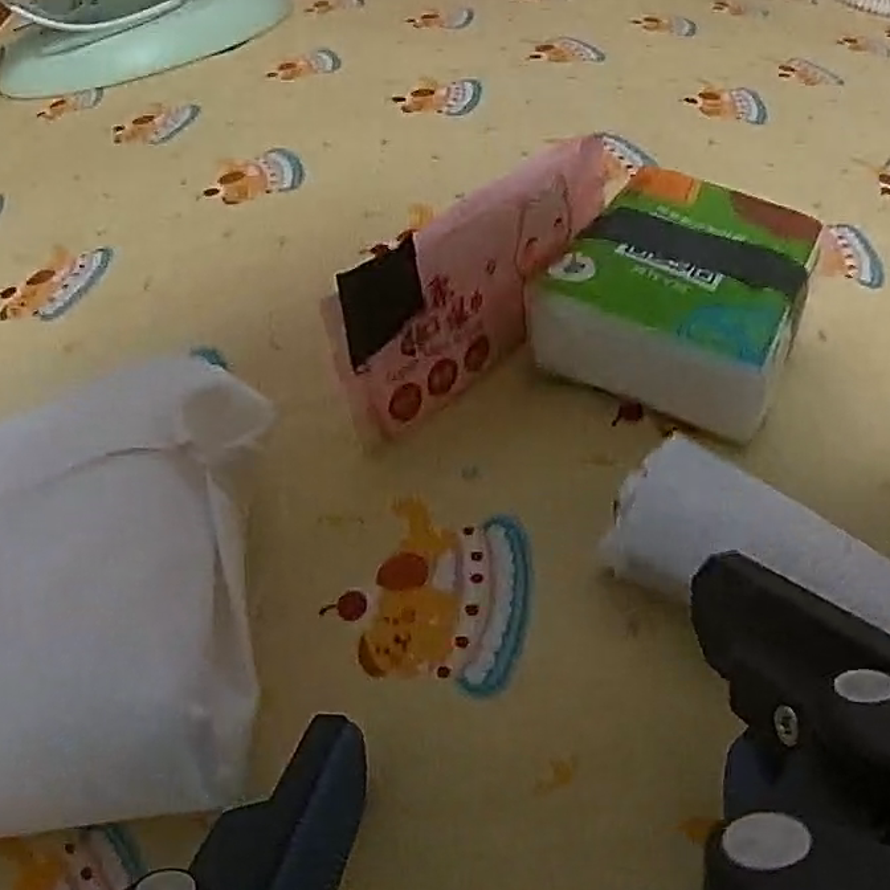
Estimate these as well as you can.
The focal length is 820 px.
Input: Suppose the robot spins its wrist half a turn around the camera's viewing axis. Would the green tissue pack at (681, 294) then appear right or left of the pink tissue pack at (456, 294)?
A. right
B. left
Output: B. left
Input: Going sideways from the right border of the picture to the pink tissue pack at (456, 294), would the path cross the green tissue pack at (681, 294)'s horizontal position?
A. no
B. yes
Output: B. yes
